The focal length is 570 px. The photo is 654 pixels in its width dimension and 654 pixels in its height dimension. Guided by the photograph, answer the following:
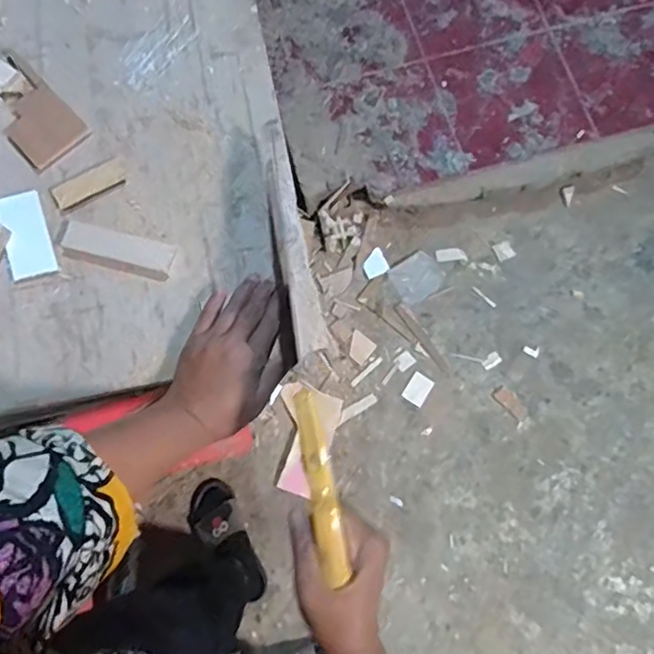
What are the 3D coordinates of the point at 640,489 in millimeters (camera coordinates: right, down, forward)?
(641, 332, 1166)

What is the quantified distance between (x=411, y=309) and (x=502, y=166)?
1.170 feet

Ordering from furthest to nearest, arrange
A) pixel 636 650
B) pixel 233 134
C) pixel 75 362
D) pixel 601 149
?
pixel 601 149 → pixel 636 650 → pixel 233 134 → pixel 75 362

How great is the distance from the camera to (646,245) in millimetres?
1273

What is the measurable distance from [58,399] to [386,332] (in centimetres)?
82.6

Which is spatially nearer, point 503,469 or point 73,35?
point 73,35

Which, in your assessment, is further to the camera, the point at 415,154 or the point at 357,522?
the point at 415,154

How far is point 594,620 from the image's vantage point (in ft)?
3.635

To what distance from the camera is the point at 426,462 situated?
1189 millimetres

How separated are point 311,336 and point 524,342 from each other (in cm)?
82.8

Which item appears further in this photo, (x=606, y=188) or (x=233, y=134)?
(x=606, y=188)

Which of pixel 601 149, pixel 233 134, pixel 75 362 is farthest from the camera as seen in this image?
pixel 601 149

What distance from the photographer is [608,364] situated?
121.2 cm

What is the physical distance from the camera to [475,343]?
1246 millimetres

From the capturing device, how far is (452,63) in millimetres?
1269

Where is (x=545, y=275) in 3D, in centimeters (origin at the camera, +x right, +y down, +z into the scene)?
(48.7, -11.4, 127.1)

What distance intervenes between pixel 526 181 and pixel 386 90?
0.366m

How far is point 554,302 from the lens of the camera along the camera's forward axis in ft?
4.116

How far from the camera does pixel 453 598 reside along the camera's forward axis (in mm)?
1123

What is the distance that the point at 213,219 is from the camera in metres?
0.573

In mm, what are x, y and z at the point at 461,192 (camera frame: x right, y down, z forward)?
(288, -288, 1228)

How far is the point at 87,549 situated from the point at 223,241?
12.41 inches

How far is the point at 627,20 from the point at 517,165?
1.453 feet
